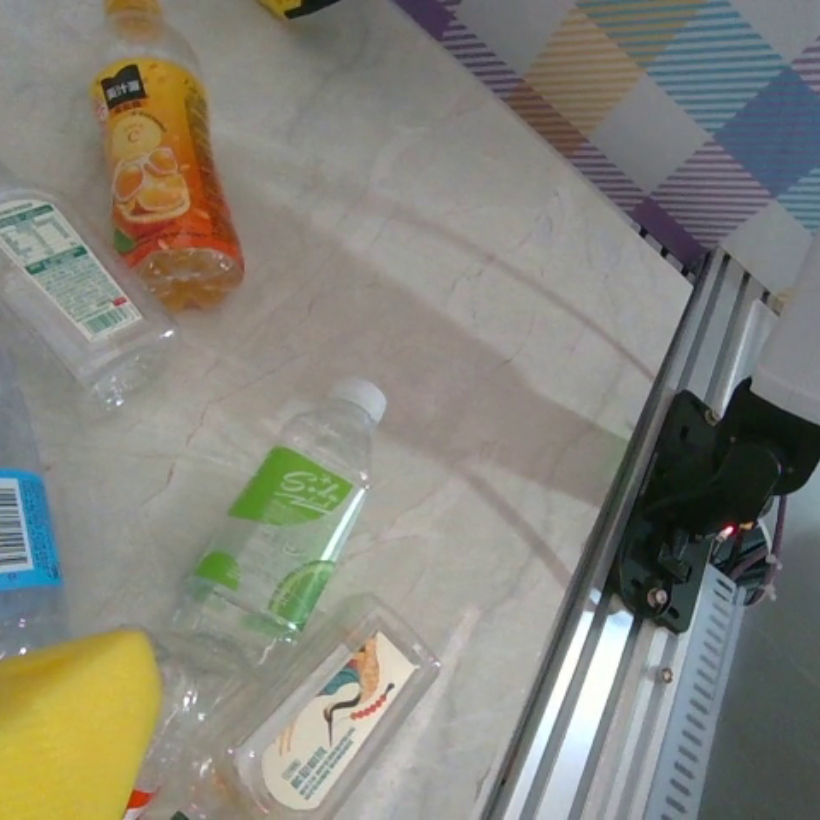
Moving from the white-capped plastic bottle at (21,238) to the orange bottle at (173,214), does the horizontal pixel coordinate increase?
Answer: yes
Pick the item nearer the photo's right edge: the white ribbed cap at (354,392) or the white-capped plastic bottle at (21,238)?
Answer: the white ribbed cap
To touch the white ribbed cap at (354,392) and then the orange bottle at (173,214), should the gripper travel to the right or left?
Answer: left
